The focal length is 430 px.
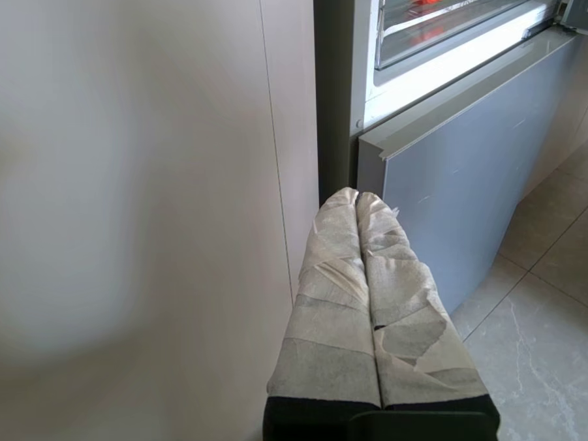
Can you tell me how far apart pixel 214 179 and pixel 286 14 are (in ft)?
0.583

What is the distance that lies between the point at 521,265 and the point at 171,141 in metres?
1.332

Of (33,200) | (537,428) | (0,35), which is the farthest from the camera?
(537,428)

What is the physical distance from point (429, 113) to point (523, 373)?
90.2 centimetres

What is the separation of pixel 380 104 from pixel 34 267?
43.1cm

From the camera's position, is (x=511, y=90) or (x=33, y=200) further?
(x=511, y=90)

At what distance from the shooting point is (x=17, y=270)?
36.4 centimetres

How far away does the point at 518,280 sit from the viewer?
4.387ft

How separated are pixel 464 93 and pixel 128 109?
479 millimetres

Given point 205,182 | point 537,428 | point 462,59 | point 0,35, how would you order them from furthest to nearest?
point 537,428 > point 462,59 > point 205,182 > point 0,35

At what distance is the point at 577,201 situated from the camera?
5.138ft

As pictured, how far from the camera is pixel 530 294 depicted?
4.249ft

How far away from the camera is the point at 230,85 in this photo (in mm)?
409

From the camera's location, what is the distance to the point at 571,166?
67.14 inches

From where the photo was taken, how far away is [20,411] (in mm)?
443

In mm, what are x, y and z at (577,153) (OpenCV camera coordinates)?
(1226, -290, 1764)

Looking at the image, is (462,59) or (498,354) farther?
(498,354)

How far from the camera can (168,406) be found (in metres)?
0.623

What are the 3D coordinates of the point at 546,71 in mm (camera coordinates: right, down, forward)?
(450, -266, 733)

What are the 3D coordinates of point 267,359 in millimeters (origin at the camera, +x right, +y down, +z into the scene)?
(-47, 252, 767)

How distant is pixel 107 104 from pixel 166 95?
5.0 cm

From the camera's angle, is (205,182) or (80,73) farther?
(205,182)

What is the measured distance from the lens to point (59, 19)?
0.292 meters
